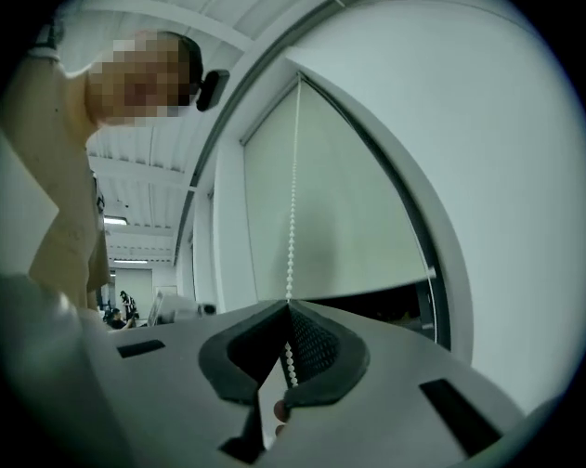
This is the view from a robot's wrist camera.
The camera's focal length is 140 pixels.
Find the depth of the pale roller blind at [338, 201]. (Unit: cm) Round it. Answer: 52 cm
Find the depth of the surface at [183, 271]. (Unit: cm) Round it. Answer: 248 cm
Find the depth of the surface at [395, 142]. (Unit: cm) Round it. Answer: 21 cm
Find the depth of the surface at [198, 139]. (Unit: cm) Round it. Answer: 107 cm
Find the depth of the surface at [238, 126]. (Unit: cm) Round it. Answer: 99 cm
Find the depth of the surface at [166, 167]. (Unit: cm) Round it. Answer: 135 cm
